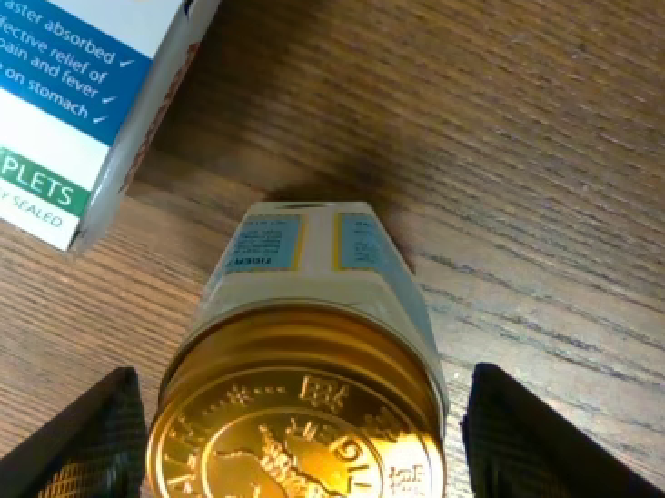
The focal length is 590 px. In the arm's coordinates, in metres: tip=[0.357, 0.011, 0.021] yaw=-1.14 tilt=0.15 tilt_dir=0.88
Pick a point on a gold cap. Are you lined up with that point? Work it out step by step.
Gold cap: pixel (298, 424)
Going straight down, the gripper lands at: (305, 397)
Gap right in the picture ≈ 0.000 m
Gap up in the picture ≈ 0.013 m, after correcting for the viewing angle (in raw pixels, the point is below the landing spot)
Picture right, in the arm's axes = (cos(yaw), sin(yaw)) = (cos(-1.14), sin(-1.14)) = (0.418, -0.909)
Picture up, in the arm's axes = (-sin(yaw), cos(yaw)) = (0.909, 0.418)
Move = gap right * picture right + gap up * picture up = 0.000 * (0.418, -0.909) + 0.013 * (0.909, 0.418) = (0.012, 0.005) m
New position = tip + move = (0.357, 0.011) + (0.012, 0.005) = (0.369, 0.016) m
Distance to move = sqrt(0.012^2 + 0.005^2) = 0.013 m
Lined up (within 0.02 m)? 0.013 < 0.02, so yes
